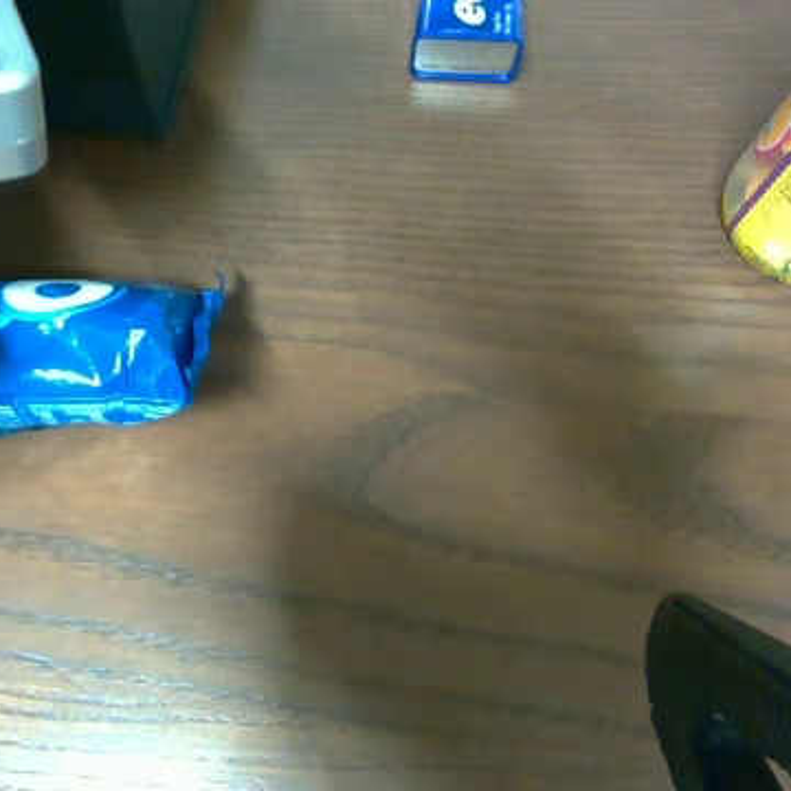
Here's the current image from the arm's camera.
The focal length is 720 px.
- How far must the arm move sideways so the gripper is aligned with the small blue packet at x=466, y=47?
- Right: 60 millimeters
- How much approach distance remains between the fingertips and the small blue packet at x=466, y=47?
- Around 208 millimeters
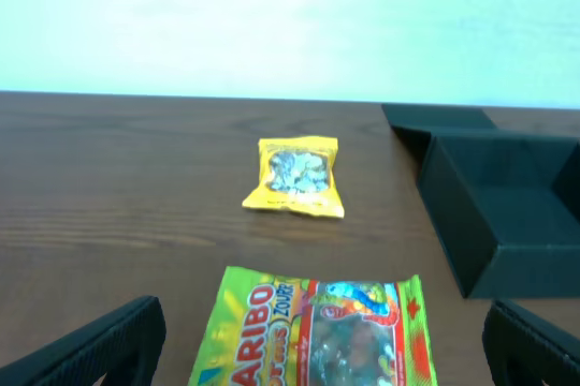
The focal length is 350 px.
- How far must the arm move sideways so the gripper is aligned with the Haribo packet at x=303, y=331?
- Left: 14 millimeters
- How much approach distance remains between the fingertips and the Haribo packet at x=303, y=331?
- Around 122 millimeters
